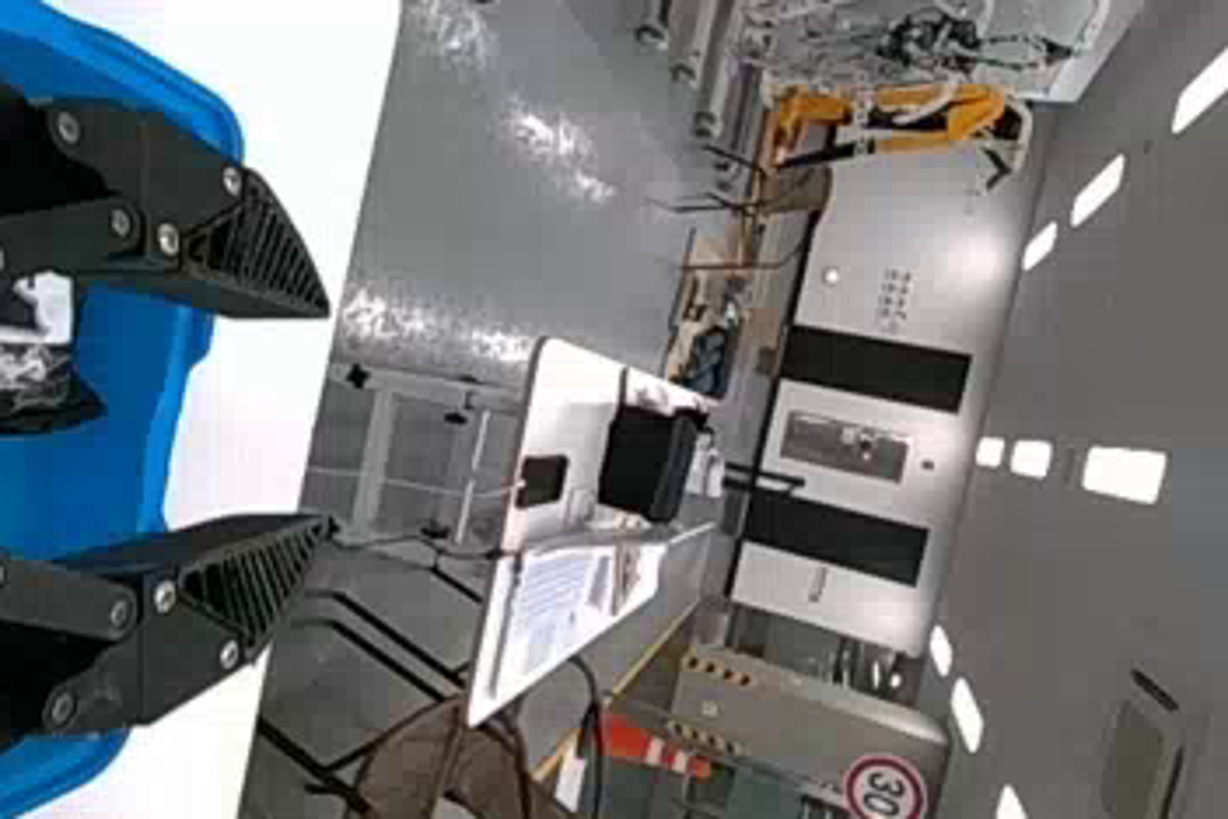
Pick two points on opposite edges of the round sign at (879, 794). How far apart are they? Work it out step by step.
Physical size ≈ 43.5 cm
Edge pixels: (844, 794), (925, 794)
Size in pixels = 925 − 844 = 81 px
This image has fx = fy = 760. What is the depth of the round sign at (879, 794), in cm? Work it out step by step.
Depth = focal length × physical size ÷ size in pixels = 760 × 43.5 ÷ 81 = 408.1 cm
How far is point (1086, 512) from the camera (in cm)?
496.4
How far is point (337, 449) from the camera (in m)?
1.82
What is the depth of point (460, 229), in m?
2.15
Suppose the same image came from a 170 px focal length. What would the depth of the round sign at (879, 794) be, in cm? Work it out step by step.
Depth = focal length × physical size ÷ size in pixels = 170 × 43.5 ÷ 81 = 91.3 cm
